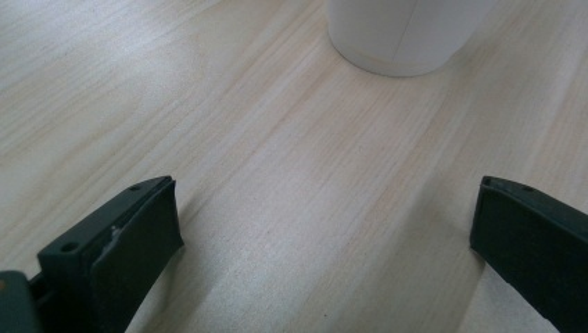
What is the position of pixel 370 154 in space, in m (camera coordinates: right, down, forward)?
(0.030, -0.005, 0.117)

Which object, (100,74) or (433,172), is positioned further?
(100,74)

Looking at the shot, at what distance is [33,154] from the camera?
0.373 feet

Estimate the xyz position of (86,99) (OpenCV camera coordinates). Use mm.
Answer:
(-88, -29, 127)

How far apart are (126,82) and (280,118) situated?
0.232 feet

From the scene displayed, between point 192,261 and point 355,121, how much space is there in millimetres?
81

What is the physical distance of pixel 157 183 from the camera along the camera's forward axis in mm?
78

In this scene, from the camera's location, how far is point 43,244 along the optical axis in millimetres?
99

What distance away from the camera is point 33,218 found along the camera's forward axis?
0.102 metres

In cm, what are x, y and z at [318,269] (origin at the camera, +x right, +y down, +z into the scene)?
(0.8, 3.3, 9.7)

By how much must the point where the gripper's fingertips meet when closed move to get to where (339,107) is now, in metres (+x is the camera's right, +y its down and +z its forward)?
(0.009, -0.032, 0.013)

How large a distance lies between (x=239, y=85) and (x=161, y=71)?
36mm

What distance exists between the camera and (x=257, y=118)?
0.124 metres

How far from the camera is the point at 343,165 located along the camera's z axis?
0.114 meters

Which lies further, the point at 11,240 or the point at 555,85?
the point at 555,85

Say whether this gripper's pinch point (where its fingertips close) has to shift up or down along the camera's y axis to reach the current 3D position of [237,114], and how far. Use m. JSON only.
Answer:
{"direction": "up", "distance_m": 0.029}

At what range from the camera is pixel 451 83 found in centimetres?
13.2

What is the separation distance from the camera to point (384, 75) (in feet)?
0.440

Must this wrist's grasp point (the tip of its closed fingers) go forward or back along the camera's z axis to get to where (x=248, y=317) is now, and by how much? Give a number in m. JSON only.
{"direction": "back", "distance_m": 0.023}

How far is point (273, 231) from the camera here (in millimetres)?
103

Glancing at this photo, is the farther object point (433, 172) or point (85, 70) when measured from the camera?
point (85, 70)

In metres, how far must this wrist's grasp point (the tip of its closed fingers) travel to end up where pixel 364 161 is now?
0.020

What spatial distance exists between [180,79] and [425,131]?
106 millimetres

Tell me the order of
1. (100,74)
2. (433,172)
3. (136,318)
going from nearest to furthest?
1. (136,318)
2. (433,172)
3. (100,74)

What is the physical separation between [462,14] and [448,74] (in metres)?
0.037

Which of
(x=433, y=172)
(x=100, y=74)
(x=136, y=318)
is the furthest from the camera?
(x=100, y=74)
